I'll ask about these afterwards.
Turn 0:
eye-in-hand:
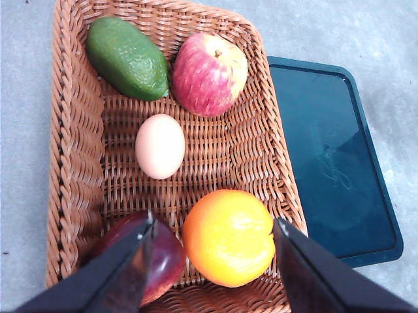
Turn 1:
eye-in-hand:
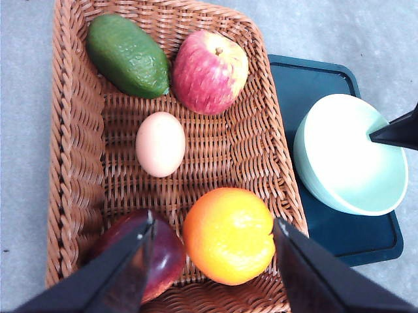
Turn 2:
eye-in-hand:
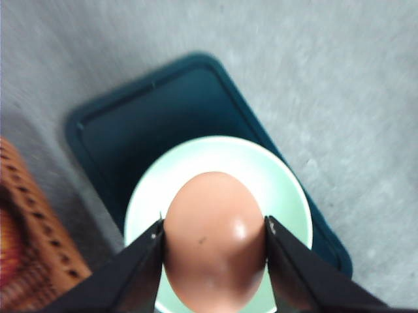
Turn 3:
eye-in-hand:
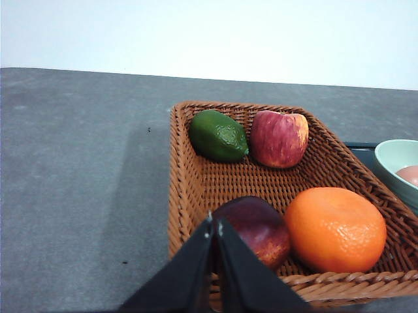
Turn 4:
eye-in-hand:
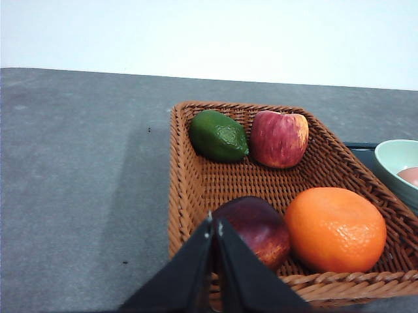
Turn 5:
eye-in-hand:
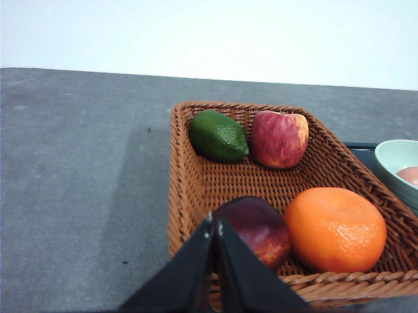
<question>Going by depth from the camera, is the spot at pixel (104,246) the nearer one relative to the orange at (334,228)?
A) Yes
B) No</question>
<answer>B)</answer>
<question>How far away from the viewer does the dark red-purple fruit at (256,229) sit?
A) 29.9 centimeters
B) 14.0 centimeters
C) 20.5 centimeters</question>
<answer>C)</answer>
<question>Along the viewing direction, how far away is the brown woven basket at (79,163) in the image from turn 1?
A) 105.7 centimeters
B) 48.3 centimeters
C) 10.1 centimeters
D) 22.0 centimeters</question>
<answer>D)</answer>
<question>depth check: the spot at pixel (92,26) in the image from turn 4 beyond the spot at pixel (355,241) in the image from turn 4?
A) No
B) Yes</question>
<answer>B)</answer>
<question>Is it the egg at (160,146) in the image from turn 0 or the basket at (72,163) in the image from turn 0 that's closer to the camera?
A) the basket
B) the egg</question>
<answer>A)</answer>
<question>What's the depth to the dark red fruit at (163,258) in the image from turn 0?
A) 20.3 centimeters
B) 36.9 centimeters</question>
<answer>A)</answer>
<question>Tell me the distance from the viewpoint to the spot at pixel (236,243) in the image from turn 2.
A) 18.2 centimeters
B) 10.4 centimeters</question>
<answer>B)</answer>
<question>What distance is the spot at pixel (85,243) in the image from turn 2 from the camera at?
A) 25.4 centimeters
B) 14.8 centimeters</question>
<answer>A)</answer>
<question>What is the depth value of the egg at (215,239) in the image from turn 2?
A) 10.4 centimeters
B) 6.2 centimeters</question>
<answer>A)</answer>
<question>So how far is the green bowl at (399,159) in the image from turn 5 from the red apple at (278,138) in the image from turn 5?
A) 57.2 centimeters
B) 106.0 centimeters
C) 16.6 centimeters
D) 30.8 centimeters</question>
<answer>C)</answer>
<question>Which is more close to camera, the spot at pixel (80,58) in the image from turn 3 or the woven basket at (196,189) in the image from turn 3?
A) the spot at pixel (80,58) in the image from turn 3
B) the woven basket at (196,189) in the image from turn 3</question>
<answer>B)</answer>
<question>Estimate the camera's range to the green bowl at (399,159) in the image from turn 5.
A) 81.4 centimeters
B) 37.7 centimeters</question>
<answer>B)</answer>
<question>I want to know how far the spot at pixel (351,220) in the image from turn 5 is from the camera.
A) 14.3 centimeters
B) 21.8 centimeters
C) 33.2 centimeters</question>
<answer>B)</answer>
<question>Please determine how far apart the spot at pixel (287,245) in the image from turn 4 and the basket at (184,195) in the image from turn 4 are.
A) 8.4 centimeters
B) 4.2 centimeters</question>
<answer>A)</answer>
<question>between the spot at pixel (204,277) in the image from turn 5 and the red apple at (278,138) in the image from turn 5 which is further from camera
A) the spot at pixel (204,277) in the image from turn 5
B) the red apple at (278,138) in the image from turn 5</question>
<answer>B)</answer>
